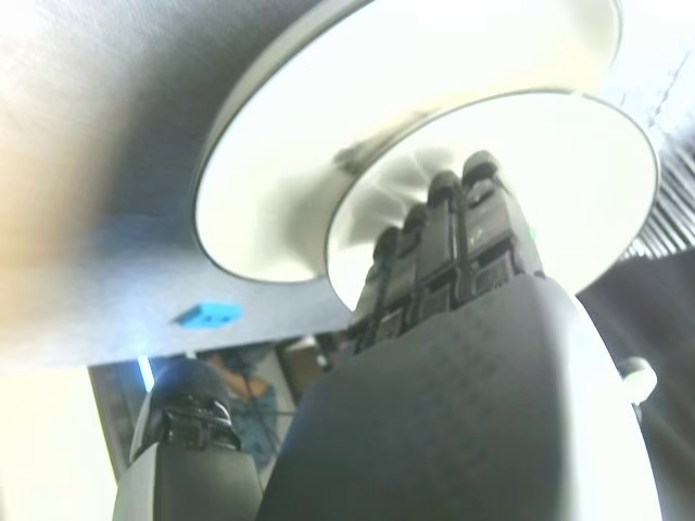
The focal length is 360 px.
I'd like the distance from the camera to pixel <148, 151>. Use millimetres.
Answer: 123 mm
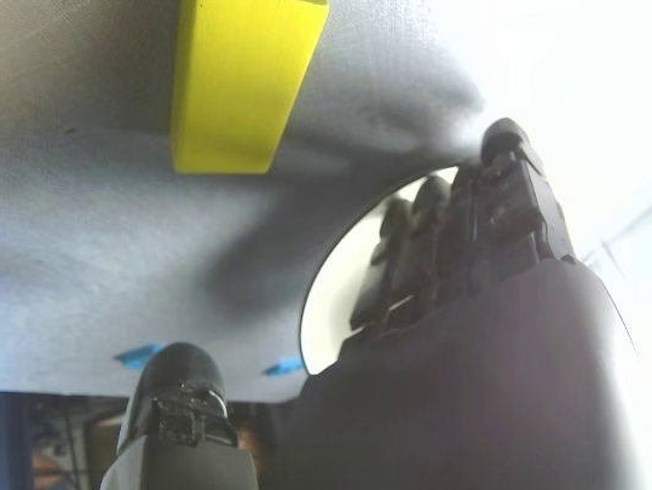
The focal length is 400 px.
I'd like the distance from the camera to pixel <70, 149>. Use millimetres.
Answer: 132 mm
